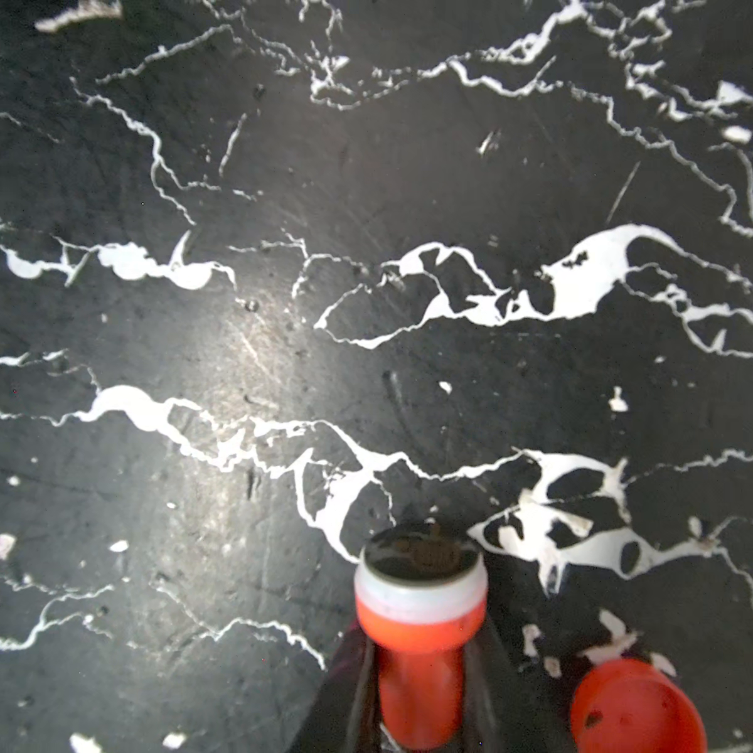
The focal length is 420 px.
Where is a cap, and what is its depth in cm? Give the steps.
Pixel: (638, 708)
Edge pixels: (571, 704), (693, 704)
Size in pixels = 693 - 571 = 122 px
True size ≈ 2.6 cm
Depth = focal length * true size / size in pixels = 420 * 2.6 / 122 = 9.0 cm
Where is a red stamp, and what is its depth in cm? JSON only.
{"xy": [421, 619], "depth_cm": 7.3}
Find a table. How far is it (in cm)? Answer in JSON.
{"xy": [230, 325], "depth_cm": 10.1}
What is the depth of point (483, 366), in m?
0.099
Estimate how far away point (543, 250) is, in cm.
10.1
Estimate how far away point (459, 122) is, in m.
0.103
